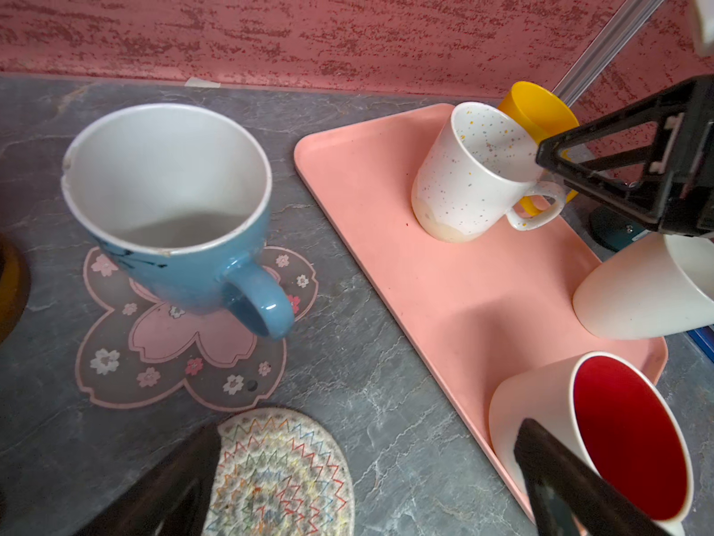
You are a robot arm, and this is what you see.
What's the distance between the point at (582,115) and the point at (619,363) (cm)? approx 55.7cm
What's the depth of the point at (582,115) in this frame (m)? I'd estimate 0.560m.
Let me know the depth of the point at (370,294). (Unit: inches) Its depth is about 10.3in.
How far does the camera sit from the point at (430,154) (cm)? Estimated at 26.3cm.
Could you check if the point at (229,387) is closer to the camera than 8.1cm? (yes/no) no
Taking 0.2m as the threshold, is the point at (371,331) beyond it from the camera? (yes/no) yes
